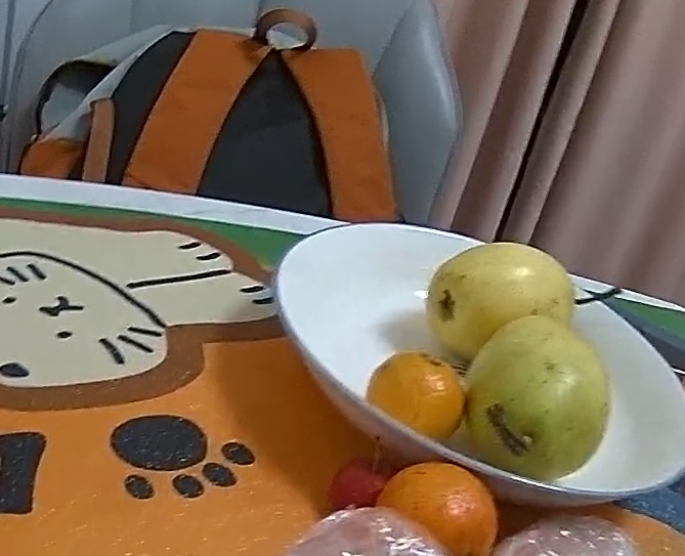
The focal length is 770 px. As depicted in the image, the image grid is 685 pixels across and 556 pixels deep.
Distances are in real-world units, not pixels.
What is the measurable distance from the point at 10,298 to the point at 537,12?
4.633ft

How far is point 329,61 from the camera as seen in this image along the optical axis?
757 mm

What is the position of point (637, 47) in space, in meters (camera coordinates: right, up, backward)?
(0.646, 0.530, -1.550)

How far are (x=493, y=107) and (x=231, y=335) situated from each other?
4.421 ft

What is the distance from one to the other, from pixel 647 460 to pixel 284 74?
1.830ft

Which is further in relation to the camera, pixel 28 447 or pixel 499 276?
pixel 499 276

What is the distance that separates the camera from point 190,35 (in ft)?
2.468

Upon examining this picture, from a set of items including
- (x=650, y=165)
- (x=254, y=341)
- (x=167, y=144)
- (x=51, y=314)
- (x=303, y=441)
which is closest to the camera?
(x=303, y=441)

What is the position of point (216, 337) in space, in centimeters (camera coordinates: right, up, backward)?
(-5.8, -2.7, -34.6)

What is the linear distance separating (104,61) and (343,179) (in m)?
0.270

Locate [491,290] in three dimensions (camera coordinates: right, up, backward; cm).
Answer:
(6.8, -0.4, -34.4)

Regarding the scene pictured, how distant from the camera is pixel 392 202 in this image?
0.730 m

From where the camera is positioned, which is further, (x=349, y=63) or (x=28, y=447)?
(x=349, y=63)

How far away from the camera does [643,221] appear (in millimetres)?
1793

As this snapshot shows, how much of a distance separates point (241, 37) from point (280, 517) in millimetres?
612

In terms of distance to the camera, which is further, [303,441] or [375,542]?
[303,441]

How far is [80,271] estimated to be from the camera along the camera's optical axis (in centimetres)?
36.7

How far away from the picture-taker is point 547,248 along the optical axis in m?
1.770

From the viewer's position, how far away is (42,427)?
0.862 feet

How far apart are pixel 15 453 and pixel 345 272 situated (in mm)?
183

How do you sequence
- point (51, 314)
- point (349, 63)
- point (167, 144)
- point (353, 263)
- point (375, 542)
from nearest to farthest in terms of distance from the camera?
point (375, 542) < point (51, 314) < point (353, 263) < point (167, 144) < point (349, 63)

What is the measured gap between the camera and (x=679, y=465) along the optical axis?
0.286 metres

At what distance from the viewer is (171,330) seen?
0.341m
